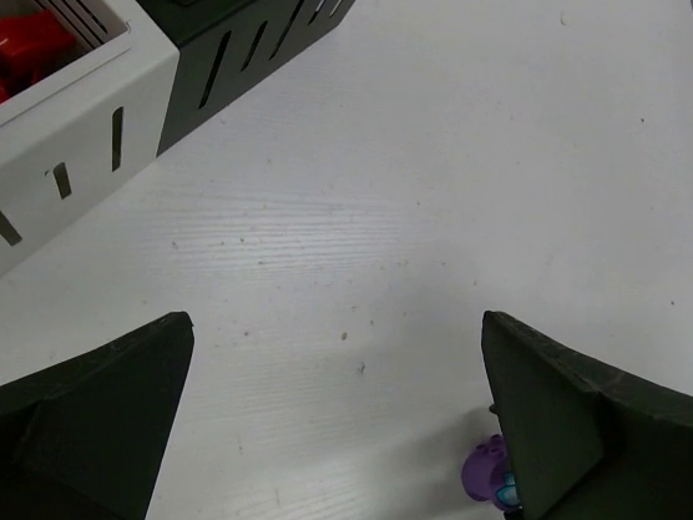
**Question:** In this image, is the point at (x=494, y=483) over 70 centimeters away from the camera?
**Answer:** no

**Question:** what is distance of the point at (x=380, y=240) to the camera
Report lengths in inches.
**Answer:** 14.9

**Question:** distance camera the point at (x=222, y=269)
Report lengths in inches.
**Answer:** 12.7

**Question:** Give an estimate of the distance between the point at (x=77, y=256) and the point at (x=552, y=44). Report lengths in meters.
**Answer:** 0.491

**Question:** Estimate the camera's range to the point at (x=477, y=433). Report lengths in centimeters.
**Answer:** 38.3

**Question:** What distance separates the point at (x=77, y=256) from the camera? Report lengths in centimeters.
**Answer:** 28.8

